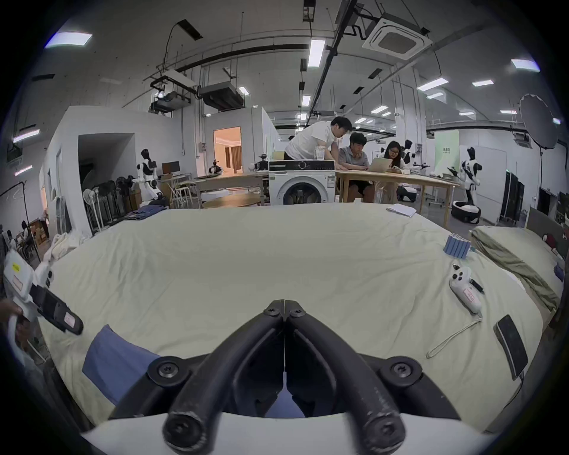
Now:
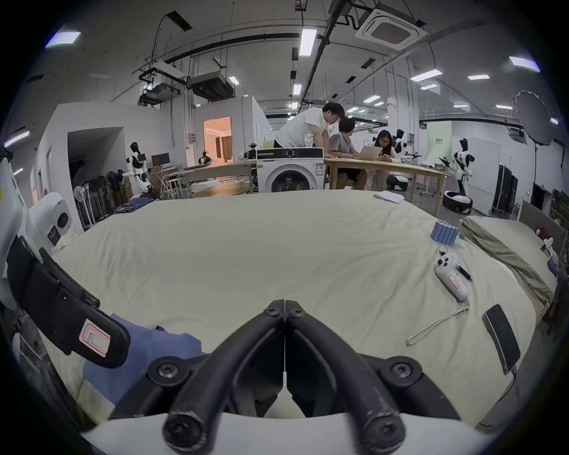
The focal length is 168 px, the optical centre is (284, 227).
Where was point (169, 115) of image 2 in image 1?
[180, 124]
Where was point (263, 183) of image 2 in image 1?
[275, 194]
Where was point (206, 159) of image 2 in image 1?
[217, 169]
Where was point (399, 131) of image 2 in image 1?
[407, 142]
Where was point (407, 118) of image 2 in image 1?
[414, 128]
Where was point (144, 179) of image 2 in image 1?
[154, 186]
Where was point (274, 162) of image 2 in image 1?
[286, 174]
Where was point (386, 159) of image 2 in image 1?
[396, 171]
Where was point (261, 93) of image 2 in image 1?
[271, 104]
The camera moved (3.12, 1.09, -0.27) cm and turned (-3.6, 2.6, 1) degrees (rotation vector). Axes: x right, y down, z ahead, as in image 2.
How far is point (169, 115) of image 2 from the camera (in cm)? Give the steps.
Match in image 1: (180, 124)
Lens distortion: too large to triangulate
Estimated depth ≈ 426.9 cm
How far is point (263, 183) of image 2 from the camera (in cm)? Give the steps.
Match in image 1: (275, 194)
Lens distortion: small
Corrected for the turn = (275, 194) rotated by (3.6, -2.6, -1) degrees = (266, 183)
Parallax in x = 266 - 263 = 3 px, too small to triangulate
Estimated depth ≈ 146.2 cm
